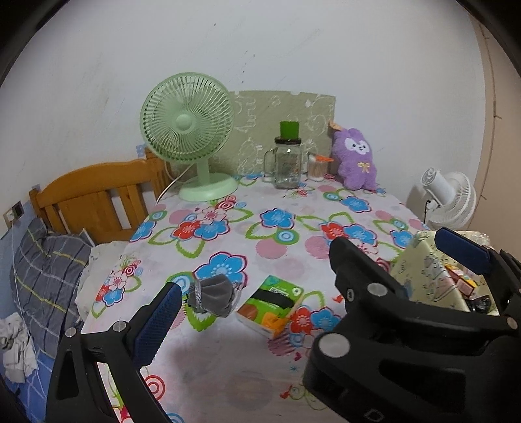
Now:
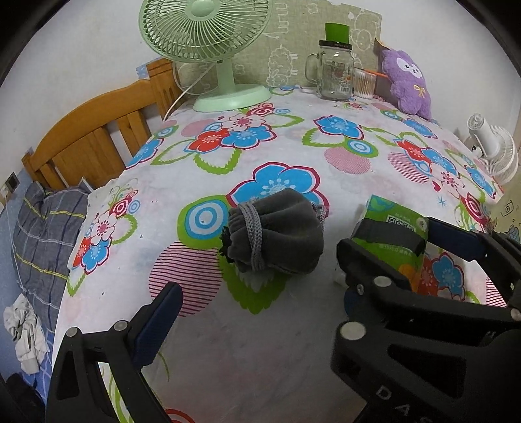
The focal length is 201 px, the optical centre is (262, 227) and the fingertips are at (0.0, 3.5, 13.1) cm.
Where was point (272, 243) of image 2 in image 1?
[206, 300]
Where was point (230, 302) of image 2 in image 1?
[188, 325]
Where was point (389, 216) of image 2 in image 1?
[272, 288]
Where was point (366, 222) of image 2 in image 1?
[259, 290]
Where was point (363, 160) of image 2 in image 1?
[282, 247]
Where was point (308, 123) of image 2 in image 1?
[254, 218]
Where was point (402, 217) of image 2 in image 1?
[280, 288]
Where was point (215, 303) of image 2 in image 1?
[181, 326]
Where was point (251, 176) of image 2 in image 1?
[208, 261]
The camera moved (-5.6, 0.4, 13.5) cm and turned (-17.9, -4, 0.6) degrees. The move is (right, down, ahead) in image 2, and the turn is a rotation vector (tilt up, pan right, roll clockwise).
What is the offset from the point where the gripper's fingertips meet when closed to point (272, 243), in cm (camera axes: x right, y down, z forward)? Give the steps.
Match in image 1: (206, 300)
Lens distortion: too large to triangulate
Estimated depth ≈ 10.2 cm
Right of the camera = (x − centre x) × depth ÷ focal length = (272 − 262) × 10.2 ÷ 201 = 0.5 cm
Down from the camera = (y − centre y) × depth ÷ focal length = (243 − 227) × 10.2 ÷ 201 = 0.8 cm
Offset = (right, down, depth) − fingertips = (0.5, 0.8, 10.2) − (0.0, 3.5, 13.1) = (0.5, -2.7, -2.9) cm
Between the fingers? no
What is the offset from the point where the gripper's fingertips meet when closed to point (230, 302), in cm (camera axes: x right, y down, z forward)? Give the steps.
Match in image 1: (188, 325)
Lens distortion: too large to triangulate
Estimated depth ≈ 11.7 cm
Right of the camera ≈ -2.0 cm
Down from the camera ≈ 4.6 cm
Offset = (right, down, depth) − fingertips = (-2.0, 4.6, 11.7) − (0.0, 3.5, 13.1) = (-2.0, 1.1, -1.4) cm
Between the fingers? yes
